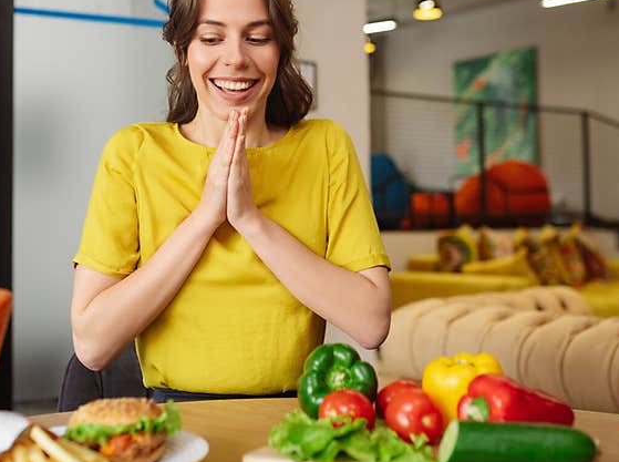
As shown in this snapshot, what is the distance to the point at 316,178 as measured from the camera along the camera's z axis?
71.8 inches

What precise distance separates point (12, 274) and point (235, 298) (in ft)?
9.83

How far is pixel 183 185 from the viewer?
1.77m

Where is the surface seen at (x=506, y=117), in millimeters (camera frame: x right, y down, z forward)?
(2802, -1611, 12599)

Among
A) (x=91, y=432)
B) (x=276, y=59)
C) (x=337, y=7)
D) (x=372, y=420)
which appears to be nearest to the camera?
(x=91, y=432)

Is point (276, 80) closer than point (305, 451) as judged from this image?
No

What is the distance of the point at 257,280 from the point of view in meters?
1.70

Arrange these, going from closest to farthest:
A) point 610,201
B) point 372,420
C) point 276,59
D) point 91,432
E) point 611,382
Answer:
point 91,432 → point 372,420 → point 276,59 → point 611,382 → point 610,201

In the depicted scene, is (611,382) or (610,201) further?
(610,201)

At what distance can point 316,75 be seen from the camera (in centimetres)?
542

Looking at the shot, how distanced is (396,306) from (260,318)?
5394 millimetres

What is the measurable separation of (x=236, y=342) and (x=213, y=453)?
48 centimetres

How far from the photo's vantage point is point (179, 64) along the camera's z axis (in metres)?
1.88

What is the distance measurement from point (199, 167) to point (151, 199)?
0.12 m

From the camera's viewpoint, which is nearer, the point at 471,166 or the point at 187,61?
the point at 187,61

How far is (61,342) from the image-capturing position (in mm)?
4832

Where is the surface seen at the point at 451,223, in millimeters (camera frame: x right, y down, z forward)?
(1430, -80, 8947)

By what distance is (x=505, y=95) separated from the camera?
1275cm

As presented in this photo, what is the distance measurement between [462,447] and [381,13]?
519 inches

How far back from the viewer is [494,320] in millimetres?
3237

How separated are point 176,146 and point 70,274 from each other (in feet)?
10.9

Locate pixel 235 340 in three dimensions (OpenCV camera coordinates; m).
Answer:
(-0.14, 0.21, 1.68)

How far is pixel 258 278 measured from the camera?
5.58 feet
